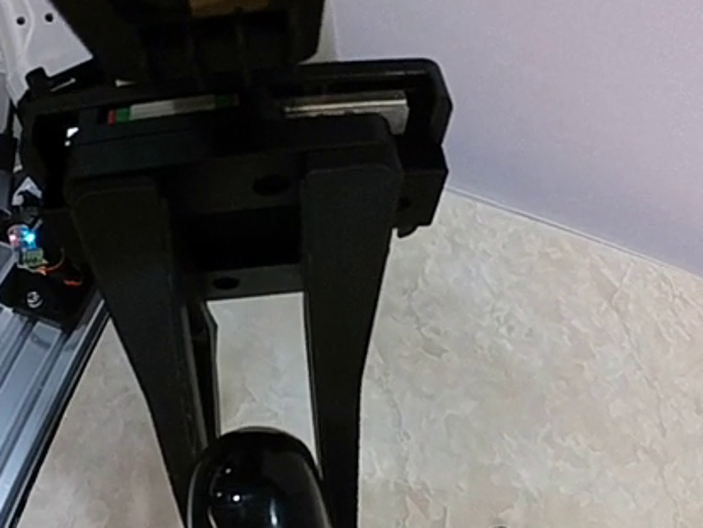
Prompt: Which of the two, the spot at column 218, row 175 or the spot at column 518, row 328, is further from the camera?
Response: spot at column 518, row 328

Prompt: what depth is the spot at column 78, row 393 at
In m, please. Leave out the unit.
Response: 0.351

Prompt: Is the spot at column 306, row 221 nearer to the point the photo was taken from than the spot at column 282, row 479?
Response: no

